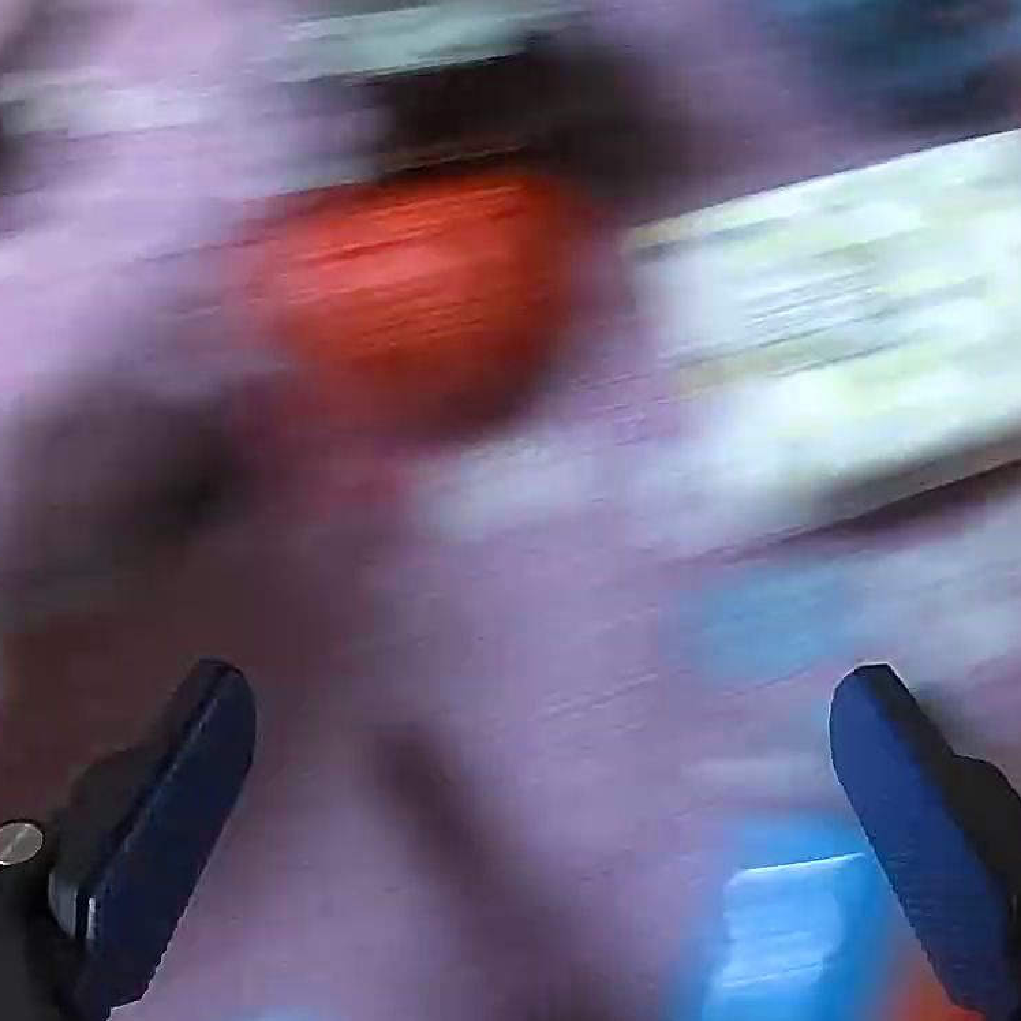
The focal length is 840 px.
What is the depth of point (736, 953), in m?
0.11
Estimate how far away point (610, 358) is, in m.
0.15
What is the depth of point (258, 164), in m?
0.19
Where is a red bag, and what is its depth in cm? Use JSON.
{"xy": [414, 305], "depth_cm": 13.2}
